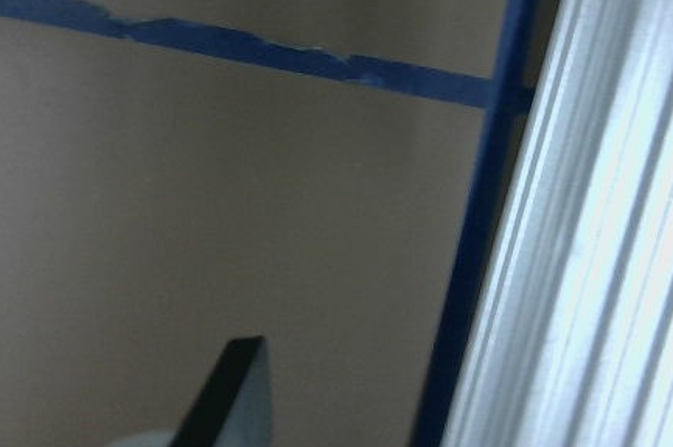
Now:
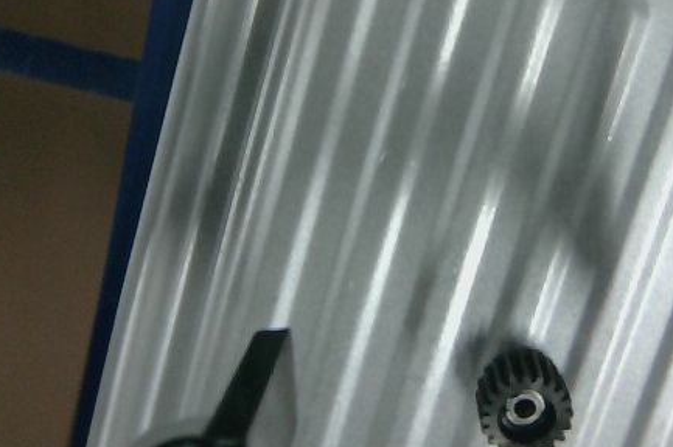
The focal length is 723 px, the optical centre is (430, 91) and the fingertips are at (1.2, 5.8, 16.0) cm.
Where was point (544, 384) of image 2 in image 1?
out of view
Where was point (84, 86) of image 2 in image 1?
[451, 99]
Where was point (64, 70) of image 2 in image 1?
[437, 89]
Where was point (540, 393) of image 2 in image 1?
out of view
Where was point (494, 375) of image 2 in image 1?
out of view
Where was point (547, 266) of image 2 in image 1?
out of view
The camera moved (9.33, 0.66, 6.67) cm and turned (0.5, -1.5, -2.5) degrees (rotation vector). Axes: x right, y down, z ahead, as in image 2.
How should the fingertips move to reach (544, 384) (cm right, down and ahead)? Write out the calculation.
In image 1: out of view, so can't triangulate
Estimated depth ≈ 16.4 cm
Right of the camera = (x - centre x) × depth / focal length = (544 - 430) × 16.4 / 723 = 2.6 cm
Down from the camera = (y - centre y) × depth / focal length = (384 - 91) × 16.4 / 723 = 6.6 cm
From the fingertips = (right, down, depth) - fingertips = (2.6, 6.6, 16.4) - (1.2, 5.8, 16.0) = (1.4, 0.8, 0.4) cm
Between the fingers? yes
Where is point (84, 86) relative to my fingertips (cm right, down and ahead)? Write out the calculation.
In image 1: (451, 99)
Lens distortion: small
Without the rotation = (451, 99) rotated by (-0.5, 1.5, 2.5) degrees = (469, 107)
Disparity in x = 469 - 84 = 385 px
Pixels from centre = 469 - 430 = 39 px
Depth = (focal length × move right - pixels from centre × move ahead) / disparity = (723 × 9.33 - 39 × 6.67) / 385 = (6745.59 - 260.13) / 385 = 6485.46 / 385 = 16.8 cm
Right of the camera = (x - centre x) × depth / focal length = (84 - 430) × 16.8 / 723 = -8.0 cm
Down from the camera = (y - centre y) × depth / focal length = (86 - 91) × 16.8 / 723 = -0.1 cm
From the fingertips = (right, down, depth) - fingertips = (-8.0, -0.1, 16.8) - (1.2, 5.8, 16.0) = (-9.2, -5.9, 0.8) cm
Between the fingers? no
